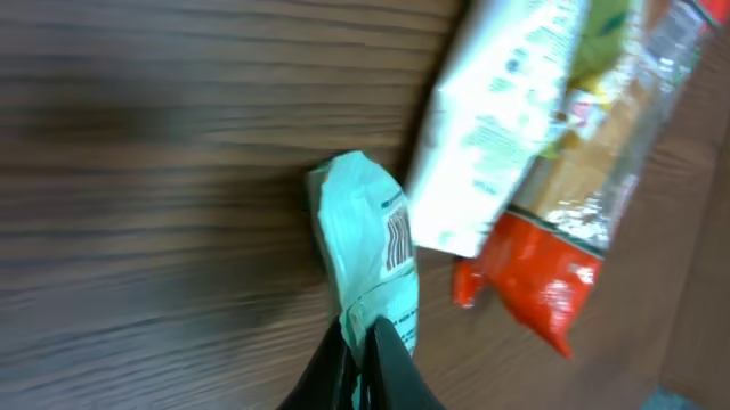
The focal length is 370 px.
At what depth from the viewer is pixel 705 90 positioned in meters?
0.468

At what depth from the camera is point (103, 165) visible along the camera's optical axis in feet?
0.418

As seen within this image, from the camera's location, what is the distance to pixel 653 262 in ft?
1.605

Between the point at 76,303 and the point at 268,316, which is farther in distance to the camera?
the point at 268,316

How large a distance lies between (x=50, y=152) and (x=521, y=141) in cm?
20.1

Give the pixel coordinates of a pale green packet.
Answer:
(367,245)

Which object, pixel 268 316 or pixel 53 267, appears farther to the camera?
pixel 268 316

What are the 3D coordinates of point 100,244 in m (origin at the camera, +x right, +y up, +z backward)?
(-0.094, -0.015, -0.132)

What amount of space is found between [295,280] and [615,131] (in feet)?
0.739

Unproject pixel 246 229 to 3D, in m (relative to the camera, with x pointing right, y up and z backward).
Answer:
(-0.050, -0.011, -0.162)

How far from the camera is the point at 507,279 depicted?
23.0 centimetres

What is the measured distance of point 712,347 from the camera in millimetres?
605

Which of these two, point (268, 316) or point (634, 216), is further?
point (634, 216)

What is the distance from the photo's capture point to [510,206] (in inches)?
9.21

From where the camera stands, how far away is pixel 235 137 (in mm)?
151

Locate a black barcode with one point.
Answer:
[397, 239]

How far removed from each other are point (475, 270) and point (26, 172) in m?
0.228

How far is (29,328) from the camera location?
4.92 inches
